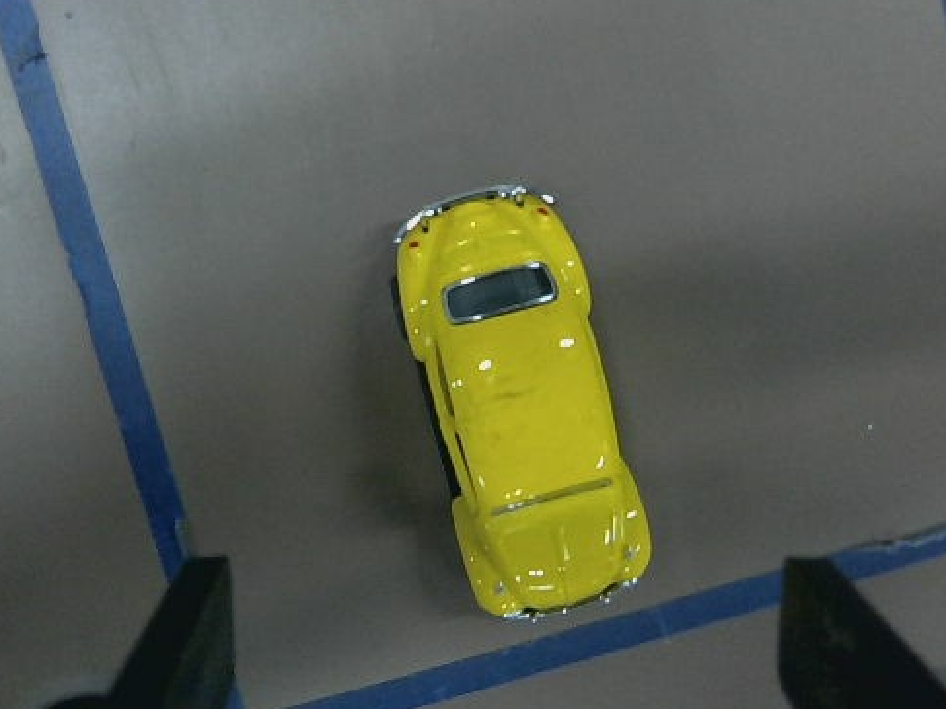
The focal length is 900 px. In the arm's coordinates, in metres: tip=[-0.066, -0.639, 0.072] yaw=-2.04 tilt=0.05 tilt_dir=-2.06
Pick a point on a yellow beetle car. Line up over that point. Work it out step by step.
Yellow beetle car: at (489, 287)
Where the gripper would land: (470, 484)
Gap right in the picture ≈ 0.005 m
Gap up in the picture ≈ 0.045 m
Picture right, in the arm's axes = (cos(yaw), sin(yaw)) = (cos(-2.04), sin(-2.04)) = (-0.452, -0.892)
Picture up, in the arm's axes = (-sin(yaw), cos(yaw)) = (0.892, -0.452)
Move = gap right × picture right + gap up × picture up = 0.005 × (-0.452, -0.892) + 0.045 × (0.892, -0.452) = (0.038, -0.025) m
New position = tip + move = (-0.066, -0.639) + (0.038, -0.025) = (-0.028, -0.664) m
Distance to move = √(0.038² + (-0.025)²) = 0.045 m
Lined up before moving (within 0.02 m)? 0.045 ≥ 0.02, so no
